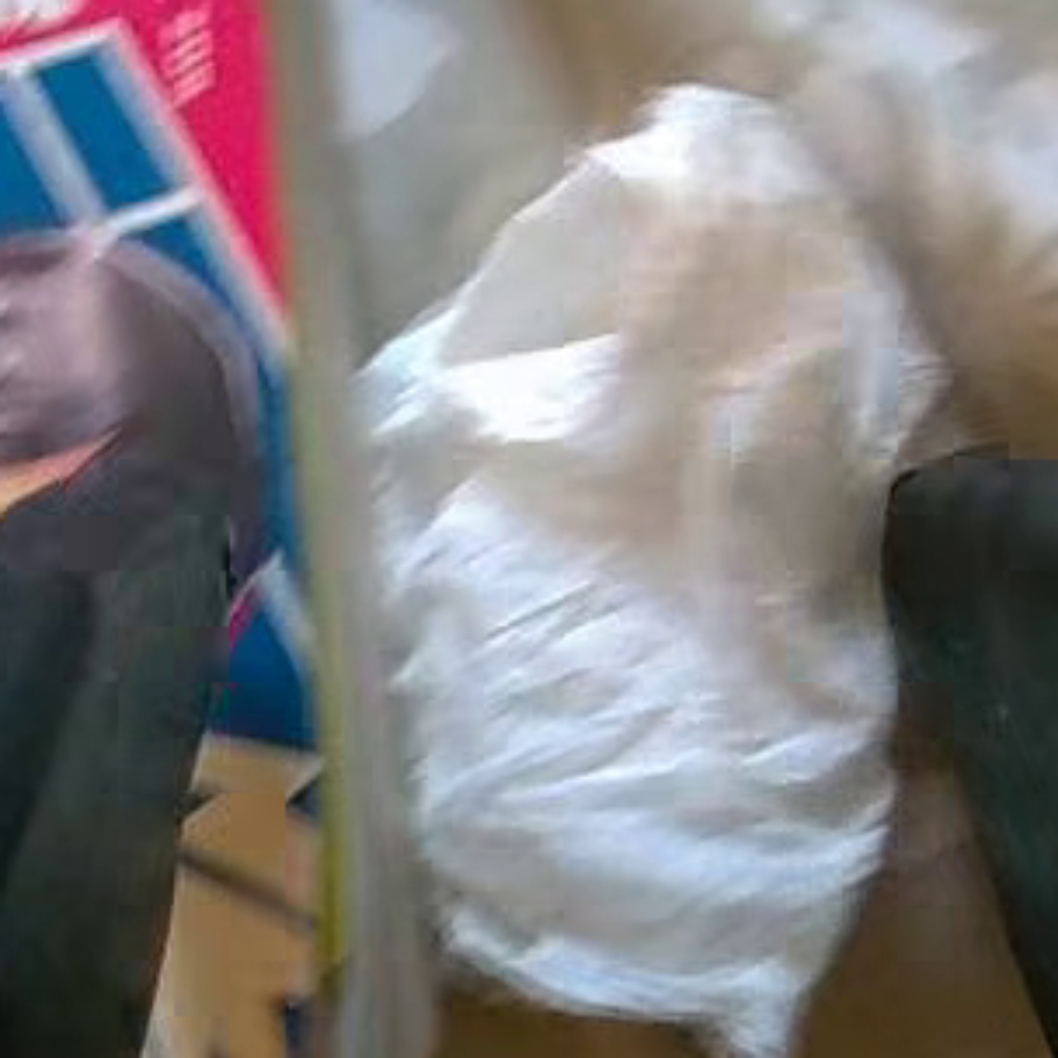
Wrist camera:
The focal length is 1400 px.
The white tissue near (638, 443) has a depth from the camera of 10.1 cm.
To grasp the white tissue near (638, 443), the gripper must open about 3.8 cm.
